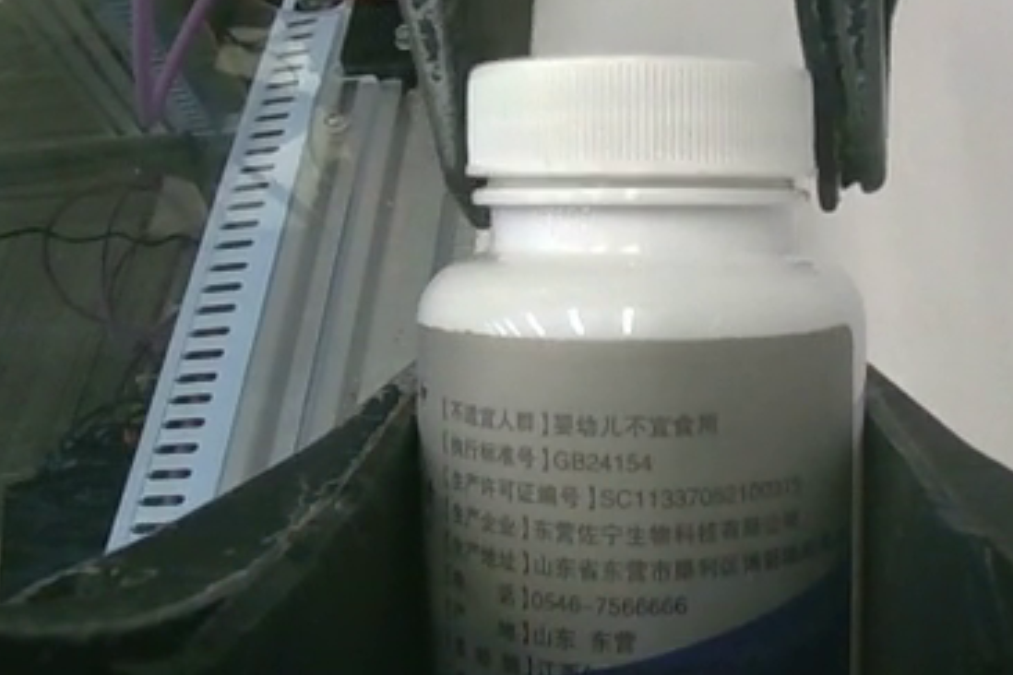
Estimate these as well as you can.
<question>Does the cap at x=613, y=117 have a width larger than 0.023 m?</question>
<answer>no</answer>
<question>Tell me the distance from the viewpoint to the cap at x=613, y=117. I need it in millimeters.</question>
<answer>102</answer>
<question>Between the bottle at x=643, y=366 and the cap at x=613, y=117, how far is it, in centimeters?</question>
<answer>2.4</answer>
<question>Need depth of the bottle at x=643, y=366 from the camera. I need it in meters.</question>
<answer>0.098</answer>
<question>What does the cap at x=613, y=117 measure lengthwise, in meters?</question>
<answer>0.035</answer>
